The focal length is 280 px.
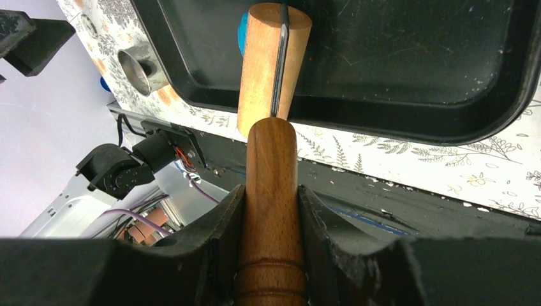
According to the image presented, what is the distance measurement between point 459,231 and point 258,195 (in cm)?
18.9

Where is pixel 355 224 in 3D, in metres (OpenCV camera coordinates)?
(0.091, 0.076, 0.305)

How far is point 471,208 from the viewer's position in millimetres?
202

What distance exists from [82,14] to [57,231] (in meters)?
0.363

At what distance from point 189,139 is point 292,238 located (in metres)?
0.383

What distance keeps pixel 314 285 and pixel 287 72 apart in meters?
0.129

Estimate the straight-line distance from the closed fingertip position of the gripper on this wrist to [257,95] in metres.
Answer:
0.074

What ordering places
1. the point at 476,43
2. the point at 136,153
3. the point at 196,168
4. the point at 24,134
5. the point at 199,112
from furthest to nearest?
the point at 24,134 > the point at 196,168 > the point at 136,153 > the point at 199,112 > the point at 476,43

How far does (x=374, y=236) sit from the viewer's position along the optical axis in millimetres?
294

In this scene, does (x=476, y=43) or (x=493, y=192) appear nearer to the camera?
(x=476, y=43)

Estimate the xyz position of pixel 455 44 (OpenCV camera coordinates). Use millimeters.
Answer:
(101, -62, 151)

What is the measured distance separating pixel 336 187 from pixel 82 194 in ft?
1.244

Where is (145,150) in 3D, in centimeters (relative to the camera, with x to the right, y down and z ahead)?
(-22.3, -0.9, 48.1)

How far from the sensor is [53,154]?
0.652 m

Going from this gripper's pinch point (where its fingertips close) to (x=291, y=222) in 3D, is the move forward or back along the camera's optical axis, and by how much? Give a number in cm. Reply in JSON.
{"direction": "back", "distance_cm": 3.5}

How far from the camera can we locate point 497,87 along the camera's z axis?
147 millimetres

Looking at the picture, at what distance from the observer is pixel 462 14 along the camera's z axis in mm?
142

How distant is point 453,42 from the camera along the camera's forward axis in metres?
0.151

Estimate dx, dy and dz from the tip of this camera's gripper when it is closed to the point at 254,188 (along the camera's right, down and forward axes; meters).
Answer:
(-0.008, -0.004, -0.023)

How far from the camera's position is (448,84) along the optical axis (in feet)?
0.540

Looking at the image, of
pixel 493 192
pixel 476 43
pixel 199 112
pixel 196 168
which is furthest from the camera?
pixel 196 168

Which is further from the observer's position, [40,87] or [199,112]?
[40,87]

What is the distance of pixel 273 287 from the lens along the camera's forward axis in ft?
0.312

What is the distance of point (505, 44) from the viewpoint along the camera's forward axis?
0.450 feet

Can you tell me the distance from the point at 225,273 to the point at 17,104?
741 mm

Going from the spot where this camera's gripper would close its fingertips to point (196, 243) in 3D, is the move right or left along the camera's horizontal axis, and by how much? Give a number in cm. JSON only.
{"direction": "left", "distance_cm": 1.9}

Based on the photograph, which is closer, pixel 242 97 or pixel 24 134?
pixel 242 97
